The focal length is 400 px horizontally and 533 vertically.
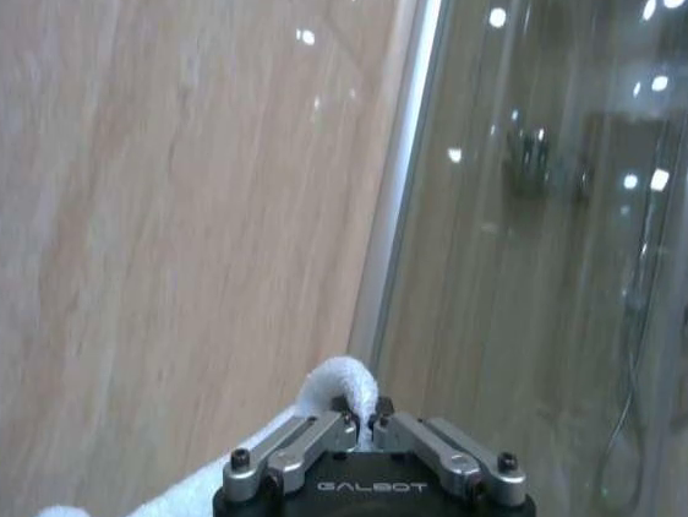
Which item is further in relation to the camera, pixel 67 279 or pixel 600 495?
pixel 600 495

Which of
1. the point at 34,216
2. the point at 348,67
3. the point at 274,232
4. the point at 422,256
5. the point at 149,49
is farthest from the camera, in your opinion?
the point at 422,256

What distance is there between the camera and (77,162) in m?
0.29

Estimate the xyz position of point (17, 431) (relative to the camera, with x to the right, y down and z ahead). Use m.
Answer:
(-0.228, 0.091, 0.271)

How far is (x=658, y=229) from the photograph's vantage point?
0.46m

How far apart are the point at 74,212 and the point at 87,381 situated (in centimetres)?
9.8

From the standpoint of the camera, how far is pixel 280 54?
0.43 meters

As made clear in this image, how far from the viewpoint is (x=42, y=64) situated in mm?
266

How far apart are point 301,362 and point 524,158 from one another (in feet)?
1.23

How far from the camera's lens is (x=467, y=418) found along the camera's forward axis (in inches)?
20.61

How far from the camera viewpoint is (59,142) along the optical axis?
27.8 centimetres

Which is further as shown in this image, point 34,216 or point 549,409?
point 549,409

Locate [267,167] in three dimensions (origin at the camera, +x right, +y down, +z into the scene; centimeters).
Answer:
(-8.2, -7.4, 43.0)

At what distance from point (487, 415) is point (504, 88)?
1.175ft

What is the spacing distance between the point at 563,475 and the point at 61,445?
1.655ft

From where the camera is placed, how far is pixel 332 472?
127 millimetres

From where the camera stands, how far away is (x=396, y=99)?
0.63 meters

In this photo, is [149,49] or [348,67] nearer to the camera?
[149,49]

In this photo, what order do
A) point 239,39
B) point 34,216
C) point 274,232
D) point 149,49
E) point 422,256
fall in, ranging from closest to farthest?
1. point 34,216
2. point 149,49
3. point 239,39
4. point 274,232
5. point 422,256

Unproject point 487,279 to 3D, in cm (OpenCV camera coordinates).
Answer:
(20.0, 2.2, 55.0)

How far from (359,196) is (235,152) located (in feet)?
0.72

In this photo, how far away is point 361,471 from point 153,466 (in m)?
0.30

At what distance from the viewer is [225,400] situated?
412 millimetres
